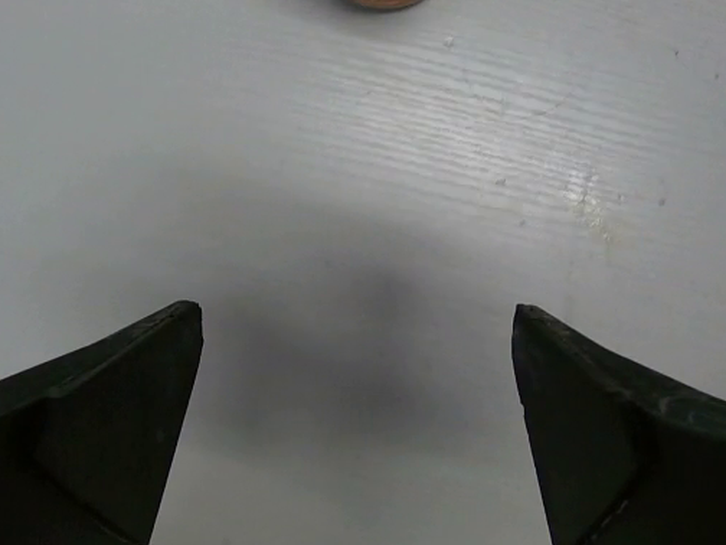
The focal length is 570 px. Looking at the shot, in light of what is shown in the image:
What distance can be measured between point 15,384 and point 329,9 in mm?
189

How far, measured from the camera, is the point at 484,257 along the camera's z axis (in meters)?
0.238

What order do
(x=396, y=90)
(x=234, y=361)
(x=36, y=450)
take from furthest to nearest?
(x=234, y=361) → (x=396, y=90) → (x=36, y=450)

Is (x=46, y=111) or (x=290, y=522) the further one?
(x=290, y=522)

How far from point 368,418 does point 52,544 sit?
0.174 meters

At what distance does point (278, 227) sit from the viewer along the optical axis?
241mm

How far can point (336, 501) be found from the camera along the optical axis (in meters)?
0.257

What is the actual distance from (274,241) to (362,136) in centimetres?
5.8

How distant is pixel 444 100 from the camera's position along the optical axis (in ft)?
0.754

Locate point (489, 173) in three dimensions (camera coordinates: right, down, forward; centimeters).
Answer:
(5.2, -4.1, 23.3)

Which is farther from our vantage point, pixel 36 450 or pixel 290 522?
pixel 290 522

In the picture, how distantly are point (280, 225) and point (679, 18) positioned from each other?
0.184m

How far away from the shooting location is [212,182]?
24.0cm

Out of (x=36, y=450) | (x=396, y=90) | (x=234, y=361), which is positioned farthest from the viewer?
(x=234, y=361)

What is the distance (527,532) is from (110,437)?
0.212 m

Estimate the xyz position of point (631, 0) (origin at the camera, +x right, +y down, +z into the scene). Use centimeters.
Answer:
(10.8, -10.9, 22.0)

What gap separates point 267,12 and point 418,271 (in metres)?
0.124

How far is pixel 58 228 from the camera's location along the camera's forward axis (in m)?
0.247

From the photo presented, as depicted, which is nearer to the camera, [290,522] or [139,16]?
[139,16]

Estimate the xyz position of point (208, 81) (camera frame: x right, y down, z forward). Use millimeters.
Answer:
(-65, -80, 234)

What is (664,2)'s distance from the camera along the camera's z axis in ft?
0.720

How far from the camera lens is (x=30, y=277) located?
0.822ft

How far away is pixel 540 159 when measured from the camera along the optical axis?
9.10 inches
